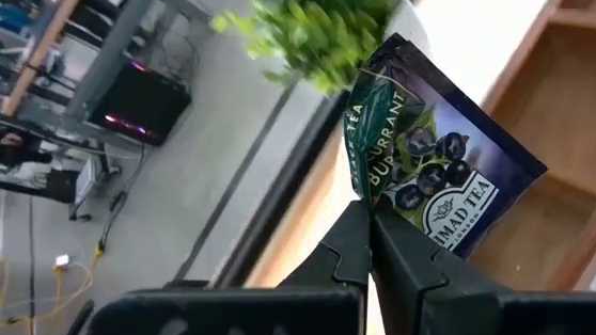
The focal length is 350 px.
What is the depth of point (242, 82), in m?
2.178
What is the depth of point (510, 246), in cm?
19.7
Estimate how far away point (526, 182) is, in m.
0.109
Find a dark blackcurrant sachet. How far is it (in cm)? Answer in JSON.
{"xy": [438, 159], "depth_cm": 10.7}
